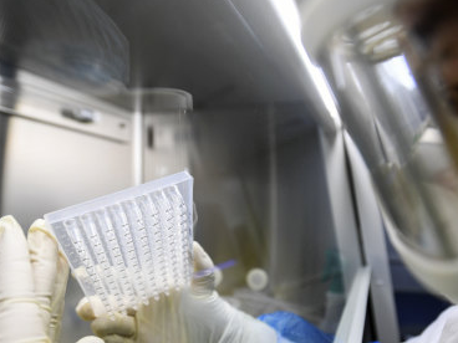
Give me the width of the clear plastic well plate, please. 98 mm.
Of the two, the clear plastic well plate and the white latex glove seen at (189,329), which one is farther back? The white latex glove.
